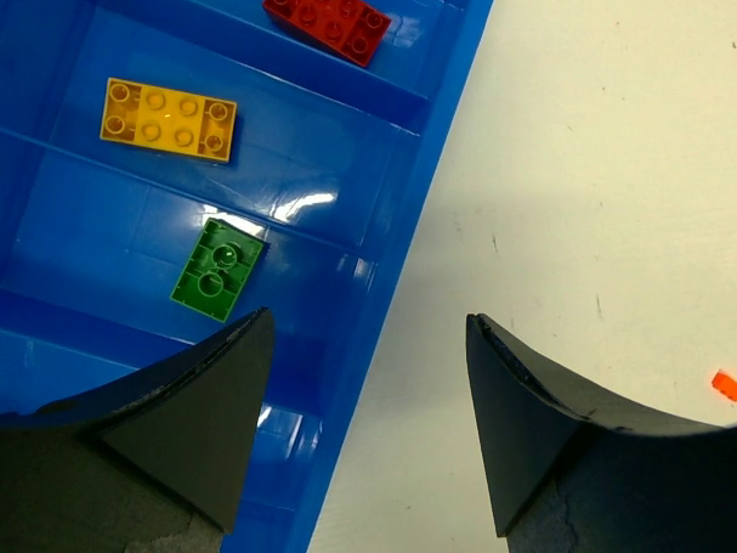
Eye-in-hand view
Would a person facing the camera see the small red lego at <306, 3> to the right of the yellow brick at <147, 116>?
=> no
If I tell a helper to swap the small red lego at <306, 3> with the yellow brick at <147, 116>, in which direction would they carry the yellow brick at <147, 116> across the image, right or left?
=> right
